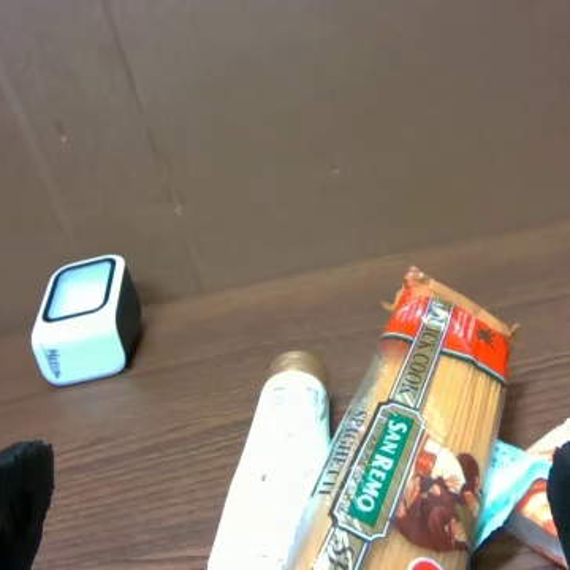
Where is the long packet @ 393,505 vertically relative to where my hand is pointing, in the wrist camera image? 117 mm down
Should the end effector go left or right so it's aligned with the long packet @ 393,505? right
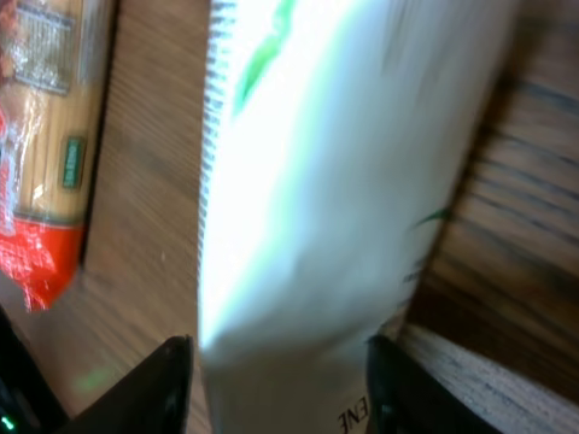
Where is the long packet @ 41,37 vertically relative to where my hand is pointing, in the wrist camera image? 71 mm up
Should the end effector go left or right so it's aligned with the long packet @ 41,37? left
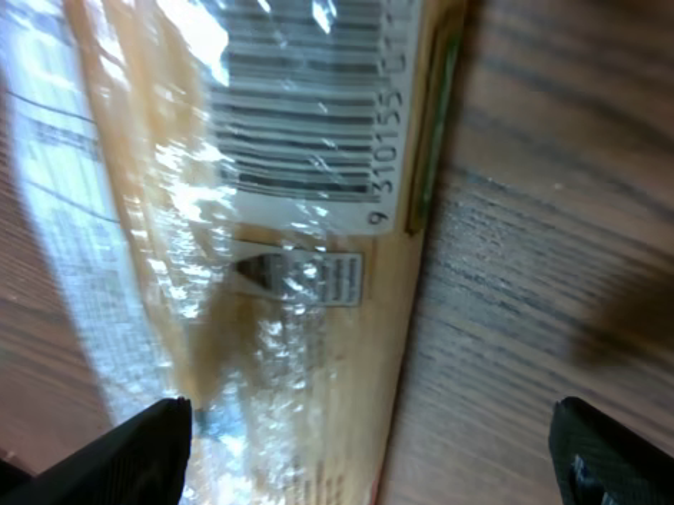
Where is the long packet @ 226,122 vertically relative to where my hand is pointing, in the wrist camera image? 60 mm up
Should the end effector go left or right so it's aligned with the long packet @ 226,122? left
